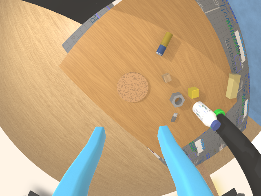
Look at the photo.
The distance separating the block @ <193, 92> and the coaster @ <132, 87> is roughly 0.178 metres.
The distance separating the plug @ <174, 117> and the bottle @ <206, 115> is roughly 0.108 metres.
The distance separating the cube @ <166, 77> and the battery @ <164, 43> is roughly 0.088 metres.
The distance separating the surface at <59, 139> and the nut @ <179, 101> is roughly 1.957 metres.
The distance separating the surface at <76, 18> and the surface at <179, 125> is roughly 0.800 metres.
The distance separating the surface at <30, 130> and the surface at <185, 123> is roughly 2.576 metres.
